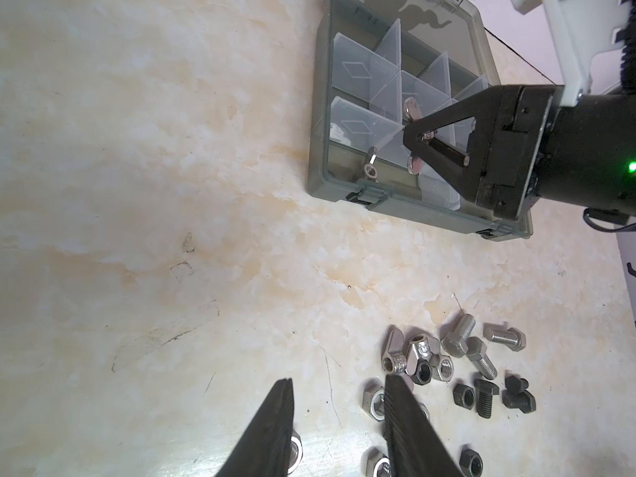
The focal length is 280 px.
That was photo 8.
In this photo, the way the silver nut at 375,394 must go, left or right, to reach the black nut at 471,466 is right.
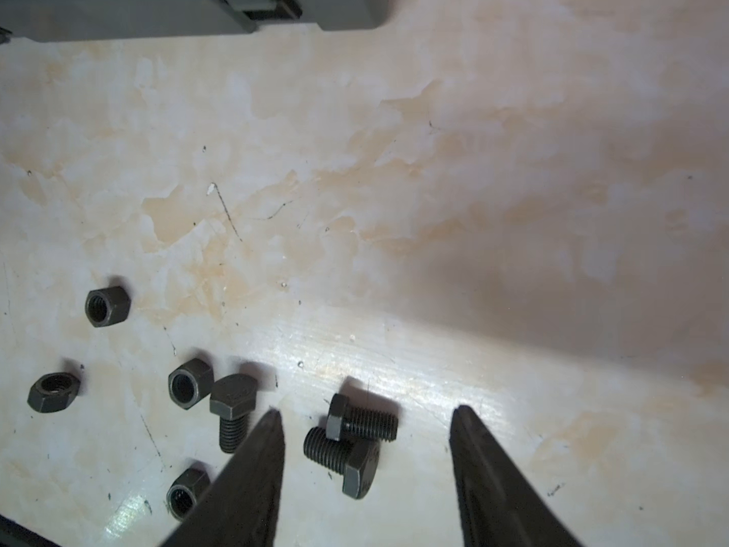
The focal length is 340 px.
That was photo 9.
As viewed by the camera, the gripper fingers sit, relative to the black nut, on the right.
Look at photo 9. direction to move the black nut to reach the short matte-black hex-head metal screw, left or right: right
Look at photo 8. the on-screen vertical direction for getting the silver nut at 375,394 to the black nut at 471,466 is down
